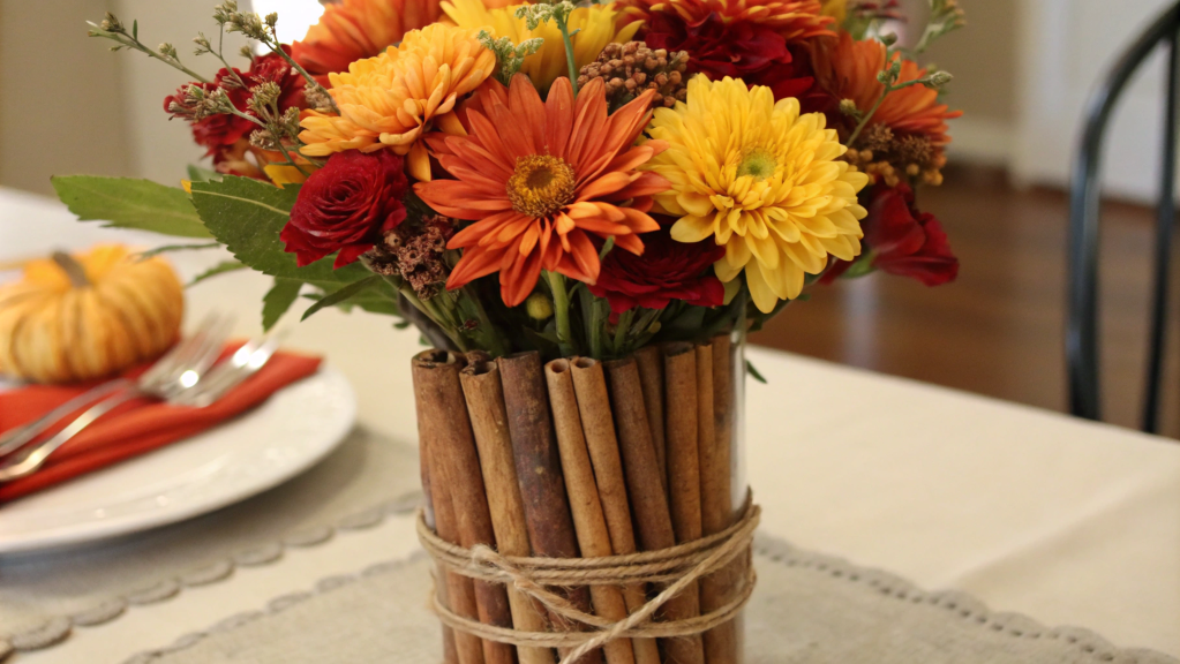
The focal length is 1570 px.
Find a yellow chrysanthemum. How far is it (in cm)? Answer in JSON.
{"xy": [758, 185], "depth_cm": 37.8}
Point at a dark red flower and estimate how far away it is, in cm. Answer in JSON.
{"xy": [731, 51], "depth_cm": 40.2}
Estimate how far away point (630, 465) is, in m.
0.42
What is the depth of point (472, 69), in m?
0.38
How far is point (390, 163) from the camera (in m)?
0.38
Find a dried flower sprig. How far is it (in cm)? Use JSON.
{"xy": [135, 44], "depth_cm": 38.5}
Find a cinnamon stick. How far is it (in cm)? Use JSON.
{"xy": [682, 440], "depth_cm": 42.6}
